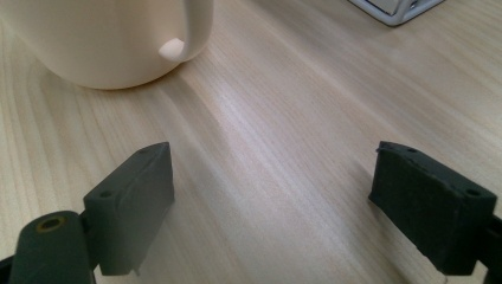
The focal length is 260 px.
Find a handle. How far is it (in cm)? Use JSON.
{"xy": [178, 50], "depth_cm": 11.2}
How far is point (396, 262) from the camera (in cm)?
9.1
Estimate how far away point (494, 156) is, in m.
0.110
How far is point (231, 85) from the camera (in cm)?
13.0
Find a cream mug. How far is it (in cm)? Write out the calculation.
Pixel: (110, 44)
Edges: (27, 44), (204, 44)
Size in the image = 204 - 27 = 177 px
Real size: about 7.2 cm
Distance = focal length * real size / size in the image = 260 * 7.2 / 177 = 10.6 cm
